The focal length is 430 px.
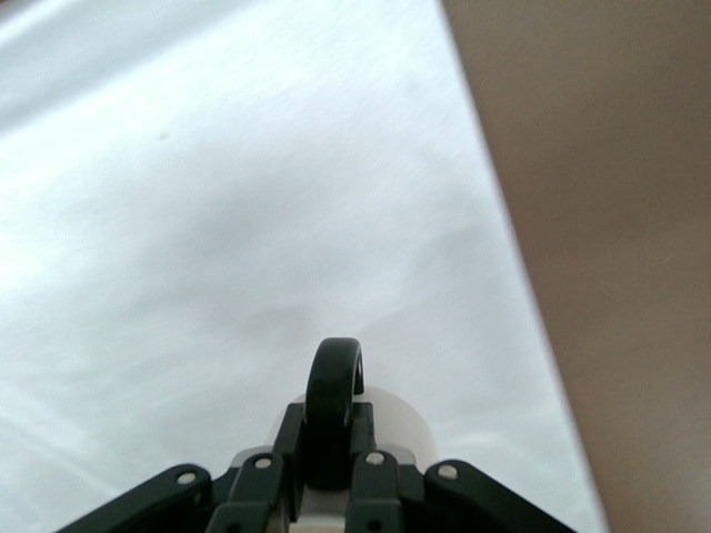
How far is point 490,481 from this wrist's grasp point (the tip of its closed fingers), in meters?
0.072

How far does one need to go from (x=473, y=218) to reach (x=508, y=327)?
7.1 centimetres

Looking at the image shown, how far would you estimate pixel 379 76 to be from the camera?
0.206 m

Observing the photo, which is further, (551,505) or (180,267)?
(551,505)

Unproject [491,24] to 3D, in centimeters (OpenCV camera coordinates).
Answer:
(6.2, -11.2, 19.7)

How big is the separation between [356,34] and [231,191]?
0.099m

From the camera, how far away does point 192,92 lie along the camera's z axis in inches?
8.27

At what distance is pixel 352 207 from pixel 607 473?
0.842ft

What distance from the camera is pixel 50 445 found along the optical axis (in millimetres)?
297

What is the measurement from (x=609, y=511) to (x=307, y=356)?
9.82 inches

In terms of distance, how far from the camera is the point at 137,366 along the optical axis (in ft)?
0.891

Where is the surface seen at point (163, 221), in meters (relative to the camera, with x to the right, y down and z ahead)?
(-0.107, -0.026, 0.235)

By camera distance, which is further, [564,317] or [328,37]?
[564,317]

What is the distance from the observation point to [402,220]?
232mm

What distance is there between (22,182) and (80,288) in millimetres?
64

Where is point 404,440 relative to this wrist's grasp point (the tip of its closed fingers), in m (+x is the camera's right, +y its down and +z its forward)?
(0.032, 0.018, 0.029)

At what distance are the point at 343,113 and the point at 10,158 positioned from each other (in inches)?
6.97

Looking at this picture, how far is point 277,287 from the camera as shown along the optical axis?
0.248 meters

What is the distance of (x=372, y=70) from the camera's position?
0.205m

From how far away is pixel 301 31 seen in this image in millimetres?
199

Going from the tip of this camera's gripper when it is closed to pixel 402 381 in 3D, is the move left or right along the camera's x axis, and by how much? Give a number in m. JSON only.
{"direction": "right", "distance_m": 0.039}

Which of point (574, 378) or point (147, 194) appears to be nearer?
point (147, 194)

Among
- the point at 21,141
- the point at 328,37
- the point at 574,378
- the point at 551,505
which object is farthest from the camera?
the point at 551,505

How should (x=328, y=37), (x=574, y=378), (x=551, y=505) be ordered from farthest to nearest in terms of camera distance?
(x=551, y=505)
(x=574, y=378)
(x=328, y=37)

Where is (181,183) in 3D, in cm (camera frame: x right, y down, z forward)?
(-9.4, -4.5, 22.7)

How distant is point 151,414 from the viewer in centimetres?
28.5

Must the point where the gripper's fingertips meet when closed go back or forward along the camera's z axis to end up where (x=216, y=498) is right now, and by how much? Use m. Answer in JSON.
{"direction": "back", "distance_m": 0.055}
